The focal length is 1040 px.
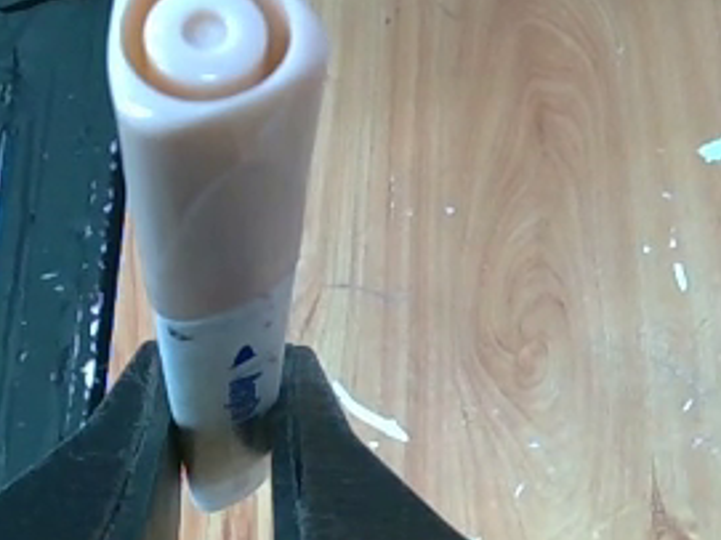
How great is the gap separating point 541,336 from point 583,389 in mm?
21

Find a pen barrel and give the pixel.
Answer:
[224, 360]

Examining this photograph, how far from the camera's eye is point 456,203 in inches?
13.95

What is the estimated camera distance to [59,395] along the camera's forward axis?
403mm

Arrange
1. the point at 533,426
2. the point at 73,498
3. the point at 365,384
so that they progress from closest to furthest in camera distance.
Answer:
the point at 73,498
the point at 533,426
the point at 365,384

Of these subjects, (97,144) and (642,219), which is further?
(97,144)

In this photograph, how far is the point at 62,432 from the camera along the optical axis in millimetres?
396

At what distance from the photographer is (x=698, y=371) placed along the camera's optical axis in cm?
30.4

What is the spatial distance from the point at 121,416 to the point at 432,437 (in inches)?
8.97

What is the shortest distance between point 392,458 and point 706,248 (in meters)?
0.12

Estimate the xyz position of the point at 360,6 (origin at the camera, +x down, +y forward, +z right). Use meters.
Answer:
(-0.102, 0.398, 0.000)

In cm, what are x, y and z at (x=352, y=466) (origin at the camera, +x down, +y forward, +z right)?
(1.9, 10.0, -0.1)

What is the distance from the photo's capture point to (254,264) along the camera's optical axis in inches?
3.24

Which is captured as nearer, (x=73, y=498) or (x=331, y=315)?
(x=73, y=498)

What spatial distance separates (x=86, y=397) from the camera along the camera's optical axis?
396 mm

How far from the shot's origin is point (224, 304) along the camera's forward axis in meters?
0.09

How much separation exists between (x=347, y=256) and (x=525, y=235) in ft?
0.21

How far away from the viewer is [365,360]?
1.149ft
